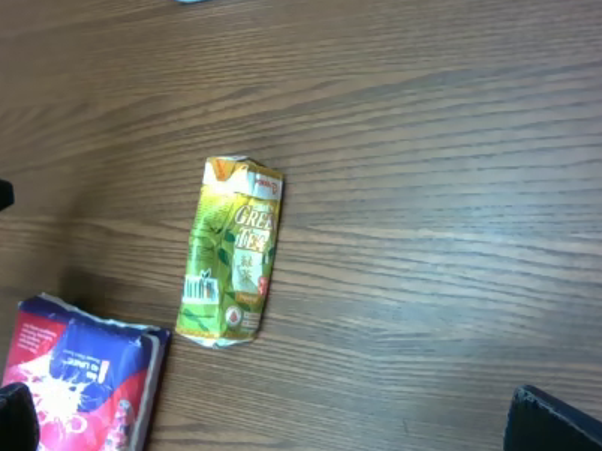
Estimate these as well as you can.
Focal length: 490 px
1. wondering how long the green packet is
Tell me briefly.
Roughly 133 millimeters.
